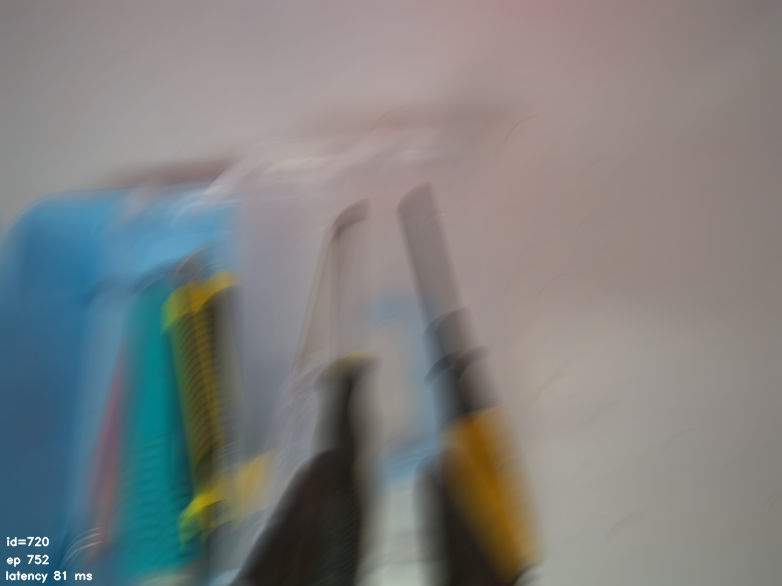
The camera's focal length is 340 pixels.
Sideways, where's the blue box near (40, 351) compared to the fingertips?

The side-to-side move that centers the gripper on the blue box near (40, 351) is 9.1 in to the left.

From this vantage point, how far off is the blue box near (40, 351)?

Looking through the camera, the blue box near (40, 351) is about 9.4 in away.

